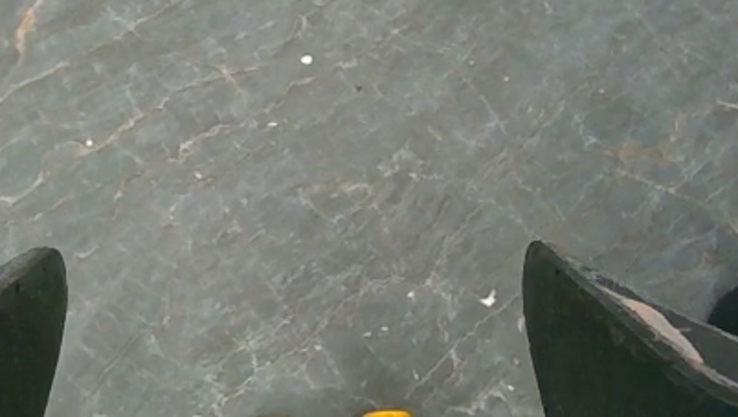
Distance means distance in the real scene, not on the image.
[request] Measure the straight-line distance from the spot at (x=626, y=83) to the spot at (x=656, y=221). Roughly is fine.
[reply] 10 centimeters
[request] From this vantage point, how far off is the spot at (x=335, y=311)? Roughly is fine.
[reply] 48 centimeters
[request] What's the spatial distance between the spot at (x=373, y=331) and the spot at (x=362, y=164)? Roughly is fine.
[reply] 11 centimeters
[request] What's the range from the camera to the spot at (x=373, y=331)? Roughly is fine.
[reply] 48 centimeters
[request] Say the depth of the spot at (x=636, y=149). Roughly is fine.
[reply] 53 centimeters
[request] camera to the spot at (x=626, y=83) distance pls
Roughly is fine.
[reply] 55 centimeters
[request] If you stretched a string from the spot at (x=147, y=182) straight to the spot at (x=335, y=311), how long would it be? Roughly is fine.
[reply] 15 centimeters
